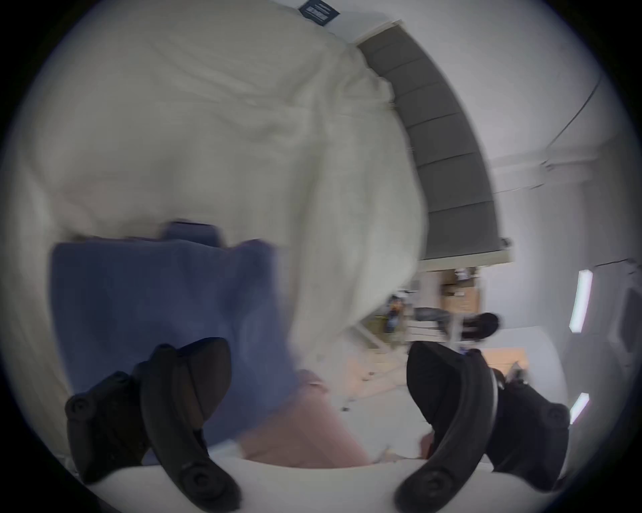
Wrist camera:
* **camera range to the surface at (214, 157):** 157 millimetres
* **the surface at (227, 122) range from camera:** 162 millimetres
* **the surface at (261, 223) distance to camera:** 200 millimetres
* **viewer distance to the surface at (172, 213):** 131 millimetres
